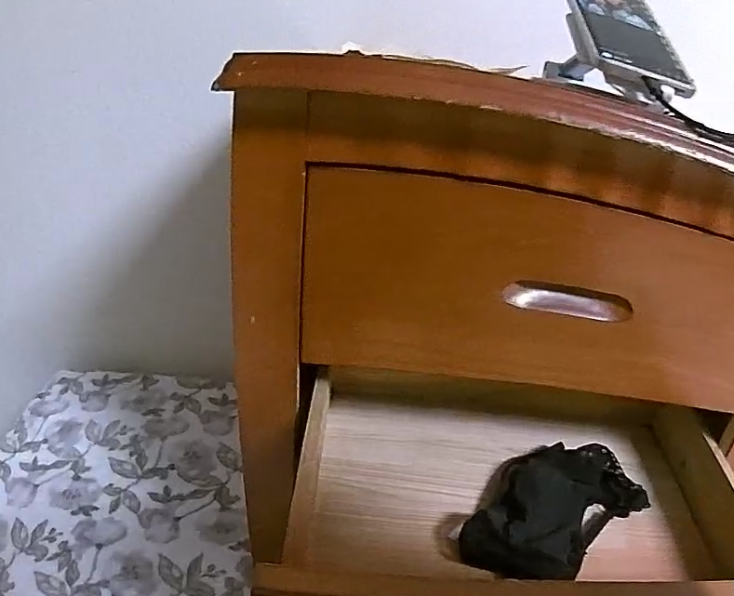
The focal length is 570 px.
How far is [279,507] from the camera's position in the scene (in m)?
0.469

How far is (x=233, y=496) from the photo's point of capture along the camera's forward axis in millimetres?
638

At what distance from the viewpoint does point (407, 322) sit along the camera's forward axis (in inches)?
15.81

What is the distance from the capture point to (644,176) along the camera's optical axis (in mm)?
340

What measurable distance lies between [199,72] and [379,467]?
1.765 feet

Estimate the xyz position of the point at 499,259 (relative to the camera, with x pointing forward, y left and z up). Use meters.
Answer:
(0.377, -0.087, 0.028)

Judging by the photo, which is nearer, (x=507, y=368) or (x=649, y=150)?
(x=649, y=150)

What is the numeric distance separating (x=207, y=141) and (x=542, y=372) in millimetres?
534

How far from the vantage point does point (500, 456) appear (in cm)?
48.9

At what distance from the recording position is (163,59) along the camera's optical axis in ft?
2.189

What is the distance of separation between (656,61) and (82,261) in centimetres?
78.4

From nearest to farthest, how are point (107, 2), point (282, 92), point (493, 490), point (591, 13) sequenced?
point (282, 92)
point (591, 13)
point (493, 490)
point (107, 2)

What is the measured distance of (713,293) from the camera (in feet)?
1.222

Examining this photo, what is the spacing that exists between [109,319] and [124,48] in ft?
1.368

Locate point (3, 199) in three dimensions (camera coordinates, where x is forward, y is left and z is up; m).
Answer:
(0.755, 0.556, 0.190)

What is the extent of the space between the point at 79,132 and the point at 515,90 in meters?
0.644

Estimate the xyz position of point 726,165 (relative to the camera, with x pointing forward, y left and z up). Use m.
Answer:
(0.305, -0.220, 0.099)

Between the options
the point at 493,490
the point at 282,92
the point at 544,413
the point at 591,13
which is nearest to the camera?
the point at 282,92

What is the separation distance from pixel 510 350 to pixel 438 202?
12.3 centimetres

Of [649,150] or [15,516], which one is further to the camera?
[15,516]

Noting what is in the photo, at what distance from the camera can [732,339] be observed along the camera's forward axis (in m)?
0.388

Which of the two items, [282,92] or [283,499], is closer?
[282,92]

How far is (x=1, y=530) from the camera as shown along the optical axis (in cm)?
54.7
